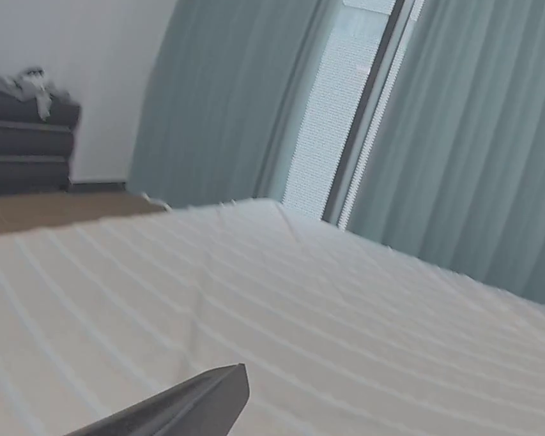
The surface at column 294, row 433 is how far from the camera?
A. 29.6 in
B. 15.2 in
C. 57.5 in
B
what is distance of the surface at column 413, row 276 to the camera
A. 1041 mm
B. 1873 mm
A
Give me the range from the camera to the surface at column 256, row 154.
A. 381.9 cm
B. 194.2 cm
B
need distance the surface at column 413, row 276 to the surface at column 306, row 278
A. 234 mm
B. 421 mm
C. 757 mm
B
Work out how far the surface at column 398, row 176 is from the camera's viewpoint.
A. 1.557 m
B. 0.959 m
A
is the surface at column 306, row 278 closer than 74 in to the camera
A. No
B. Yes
B
